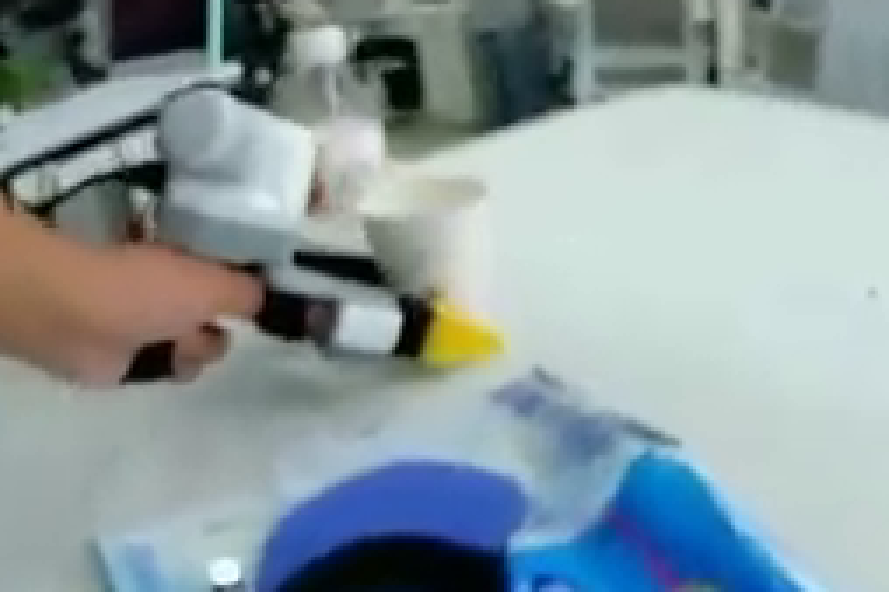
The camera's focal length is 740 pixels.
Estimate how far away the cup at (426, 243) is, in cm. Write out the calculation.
Real size ≈ 6.3 cm
Edges: (369, 243), (488, 243)
Apparent size = 488 - 369 = 119 px
Depth = focal length * real size / apparent size = 740 * 6.3 / 119 = 39.2 cm
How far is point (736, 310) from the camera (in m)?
0.41
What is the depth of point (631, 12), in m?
2.52
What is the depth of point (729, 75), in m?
3.10
